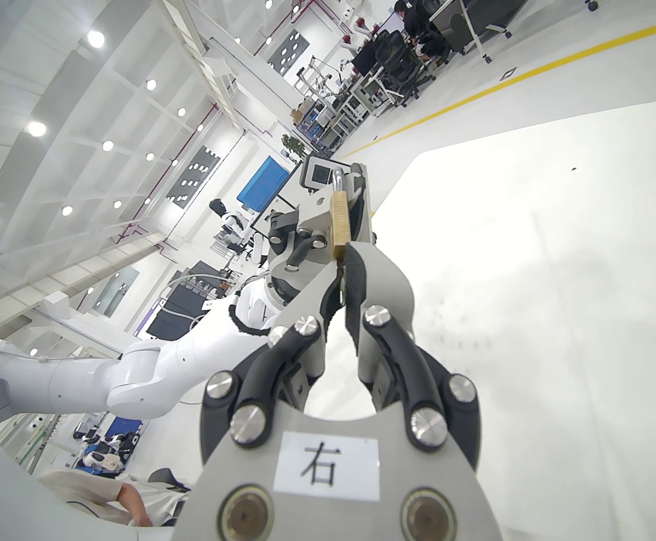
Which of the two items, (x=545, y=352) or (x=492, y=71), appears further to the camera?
(x=492, y=71)

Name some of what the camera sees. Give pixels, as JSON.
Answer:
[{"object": "brass lock", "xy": [340, 225]}, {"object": "key", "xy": [343, 294]}]

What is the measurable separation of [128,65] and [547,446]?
573.1 centimetres

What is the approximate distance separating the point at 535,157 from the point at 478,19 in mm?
3503

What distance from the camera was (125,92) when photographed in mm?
3783

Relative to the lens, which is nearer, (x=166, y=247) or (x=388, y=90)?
(x=388, y=90)

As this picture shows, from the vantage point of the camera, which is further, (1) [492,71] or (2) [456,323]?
(1) [492,71]

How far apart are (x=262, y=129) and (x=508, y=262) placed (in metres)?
7.465

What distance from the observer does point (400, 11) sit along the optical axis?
13.444ft

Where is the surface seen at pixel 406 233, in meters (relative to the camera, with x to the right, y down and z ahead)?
(0.158, -0.042, 0.502)

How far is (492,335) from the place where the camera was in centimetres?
24.6

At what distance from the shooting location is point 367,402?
1.097 feet

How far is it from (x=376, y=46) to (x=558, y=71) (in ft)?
12.059

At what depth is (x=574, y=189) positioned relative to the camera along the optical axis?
26.0 cm

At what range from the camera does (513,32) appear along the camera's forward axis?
250.3 centimetres

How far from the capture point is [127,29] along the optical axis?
9.455ft

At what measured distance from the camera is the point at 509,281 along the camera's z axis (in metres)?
0.266

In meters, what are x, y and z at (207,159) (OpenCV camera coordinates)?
(-3.379, -2.580, 6.560)
